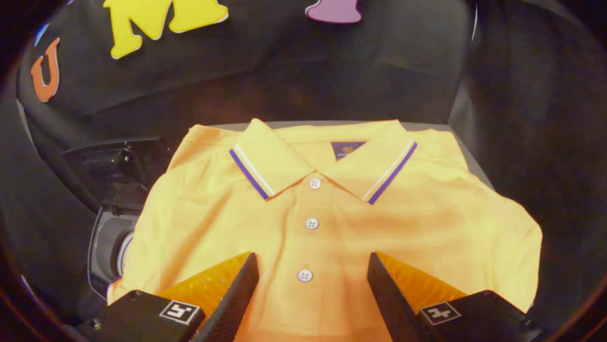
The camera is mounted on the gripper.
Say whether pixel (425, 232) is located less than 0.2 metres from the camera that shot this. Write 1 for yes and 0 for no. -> 1
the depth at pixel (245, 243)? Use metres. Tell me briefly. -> The picture puts pixel (245, 243) at a depth of 0.140 metres.
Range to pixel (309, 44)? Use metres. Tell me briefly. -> The picture puts pixel (309, 44) at a depth of 0.456 metres.
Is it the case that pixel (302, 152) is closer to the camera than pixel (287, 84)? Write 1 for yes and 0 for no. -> 1
